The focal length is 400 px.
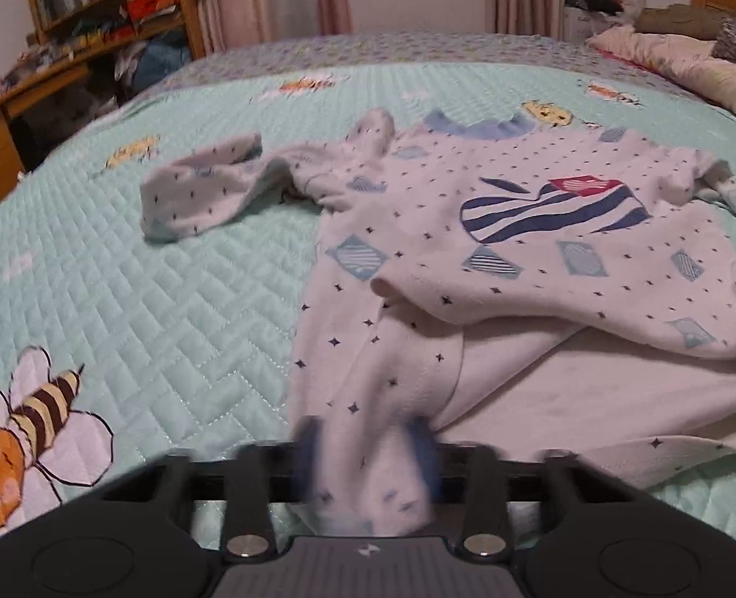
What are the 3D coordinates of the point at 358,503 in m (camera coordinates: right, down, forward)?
(-0.003, 0.064, 0.116)

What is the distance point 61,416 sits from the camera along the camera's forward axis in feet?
0.548

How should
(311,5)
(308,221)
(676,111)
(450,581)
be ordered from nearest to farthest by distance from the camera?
(450,581) < (308,221) < (676,111) < (311,5)

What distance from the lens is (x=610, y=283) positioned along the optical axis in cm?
19.1

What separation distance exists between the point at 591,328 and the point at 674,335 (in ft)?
0.160

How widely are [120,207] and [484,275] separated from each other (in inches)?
13.99

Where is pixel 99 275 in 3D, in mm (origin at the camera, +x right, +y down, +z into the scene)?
(-208, -22, 264)

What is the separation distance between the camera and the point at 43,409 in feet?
0.557

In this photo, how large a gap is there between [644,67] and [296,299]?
4.983 feet

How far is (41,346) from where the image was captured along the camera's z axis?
21.1 cm

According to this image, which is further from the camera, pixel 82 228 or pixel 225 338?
pixel 82 228

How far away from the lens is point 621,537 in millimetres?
51

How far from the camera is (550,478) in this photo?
0.077 m

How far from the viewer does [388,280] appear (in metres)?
0.174

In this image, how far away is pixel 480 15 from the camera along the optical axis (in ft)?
6.207

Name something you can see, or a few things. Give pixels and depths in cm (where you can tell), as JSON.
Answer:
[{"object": "bed", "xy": [120, 294], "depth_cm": 24.3}, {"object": "shirt", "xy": [498, 240]}]

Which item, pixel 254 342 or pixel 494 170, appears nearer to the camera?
pixel 254 342

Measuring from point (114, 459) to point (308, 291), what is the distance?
128 mm
